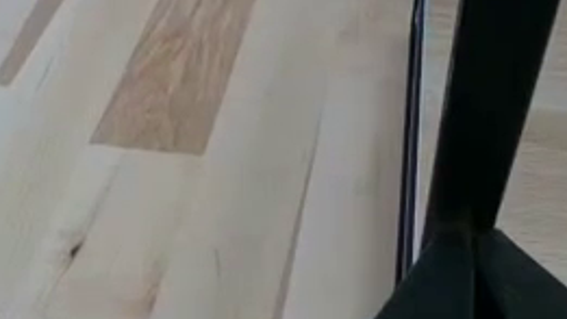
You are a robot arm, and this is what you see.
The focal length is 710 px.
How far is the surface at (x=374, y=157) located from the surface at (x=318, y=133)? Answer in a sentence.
I get 0.026 meters.
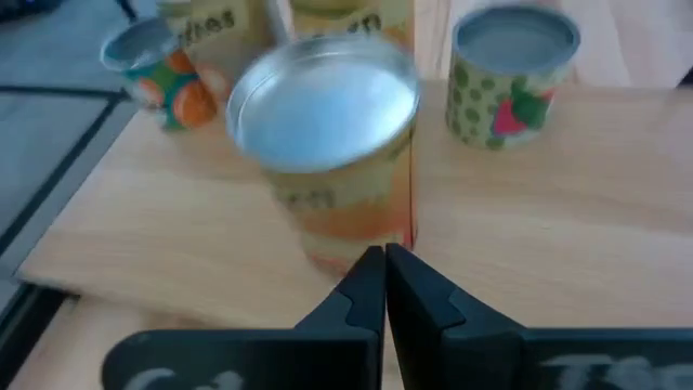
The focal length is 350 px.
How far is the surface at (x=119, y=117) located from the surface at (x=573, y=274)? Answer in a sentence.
I get 2.025 meters.
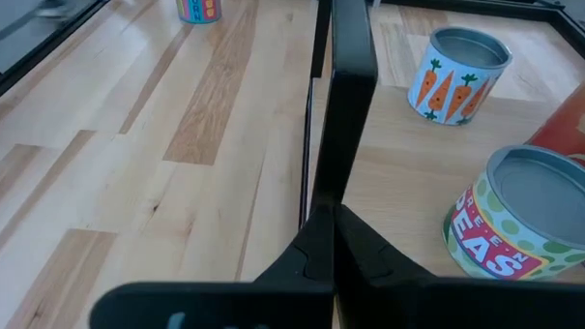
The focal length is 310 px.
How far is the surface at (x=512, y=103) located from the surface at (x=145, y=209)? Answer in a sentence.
I get 0.352 meters.
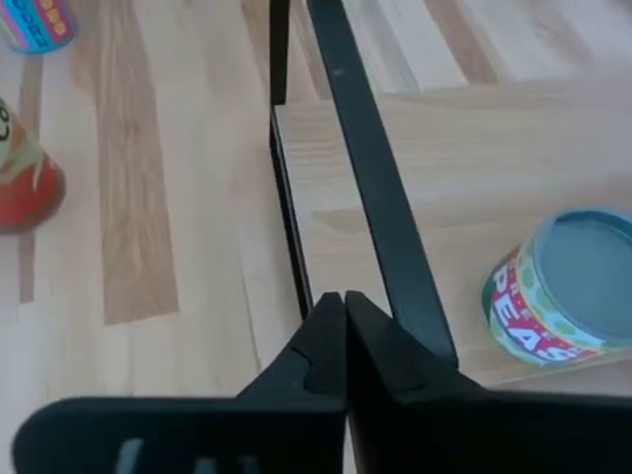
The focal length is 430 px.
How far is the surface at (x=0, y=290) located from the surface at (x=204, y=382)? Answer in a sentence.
I get 0.145 meters.
